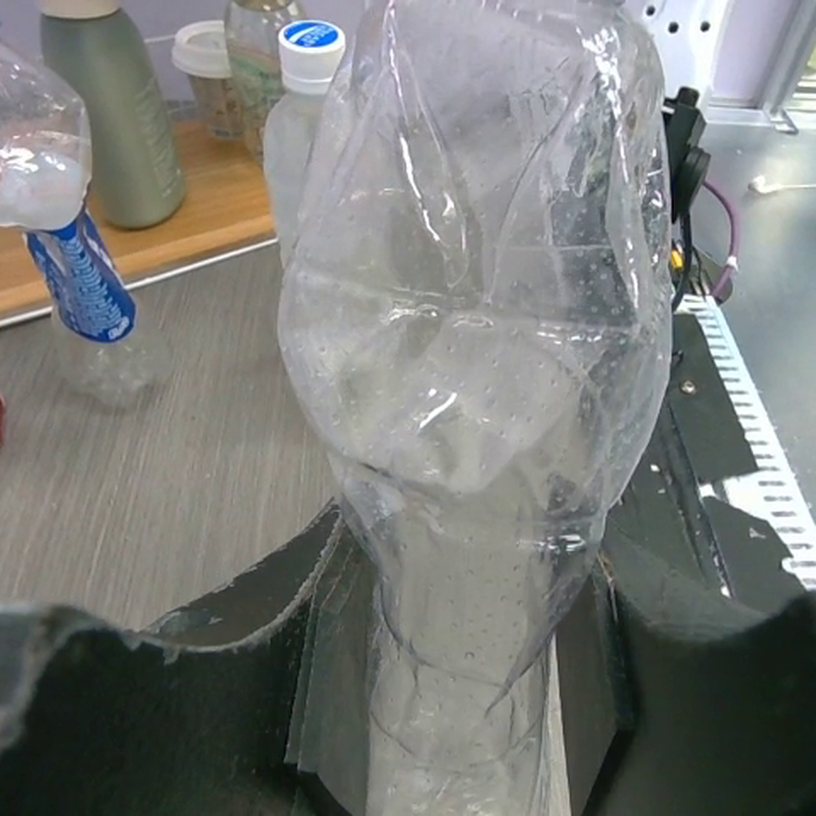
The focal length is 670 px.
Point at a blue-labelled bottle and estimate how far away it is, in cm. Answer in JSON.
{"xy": [14, 136], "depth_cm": 28.9}
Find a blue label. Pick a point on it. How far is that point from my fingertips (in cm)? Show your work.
Where the fingertips would meet: at (467, 493), depth ≈ 14.9 cm
Blue label: at (94, 305), depth ≈ 34.4 cm
Forward = object depth − fingertip depth = 34.4 − 14.9 = 19.5 cm
Right of the fingertips ≈ -19.9 cm
Down from the fingertips ≈ -7.4 cm
Straight-line distance = √(forward² + right² + down²) = √(19.5² + (-19.9)² + (-7.4)²) = 28.8 cm
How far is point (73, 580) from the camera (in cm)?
34.1
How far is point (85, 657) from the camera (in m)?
0.037
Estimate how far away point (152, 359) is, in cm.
40.9
